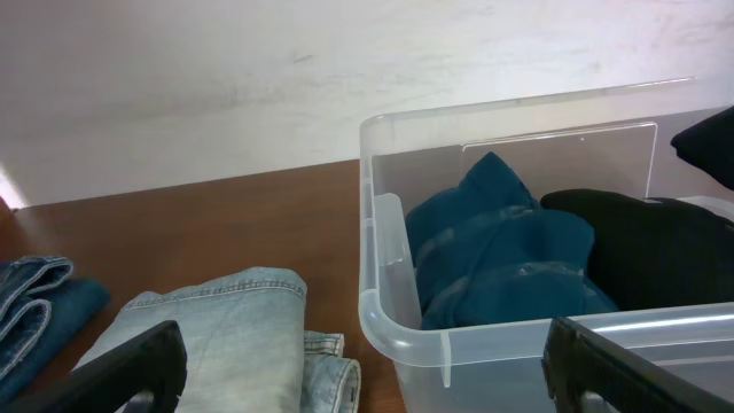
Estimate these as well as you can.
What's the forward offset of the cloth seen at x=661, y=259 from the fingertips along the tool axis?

Approximately 0.134 metres.

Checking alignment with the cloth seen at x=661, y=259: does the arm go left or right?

The cloth seen at x=661, y=259? right.

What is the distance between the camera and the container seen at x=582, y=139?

Looks like 0.366 metres.

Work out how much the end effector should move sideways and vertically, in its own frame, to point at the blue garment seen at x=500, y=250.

Shift 0.097 metres to the right and 0.075 metres down.

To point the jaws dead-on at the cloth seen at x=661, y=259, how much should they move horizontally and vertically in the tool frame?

To center the cloth seen at x=661, y=259 on the tool axis, the gripper moves 0.195 metres to the right and 0.067 metres down.

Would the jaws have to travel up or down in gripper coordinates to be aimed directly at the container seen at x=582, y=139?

For pointing at the container seen at x=582, y=139, the required vertical shift in the gripper's own frame is down.

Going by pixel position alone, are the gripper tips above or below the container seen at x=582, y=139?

The gripper tips appear below the container seen at x=582, y=139 in the image.

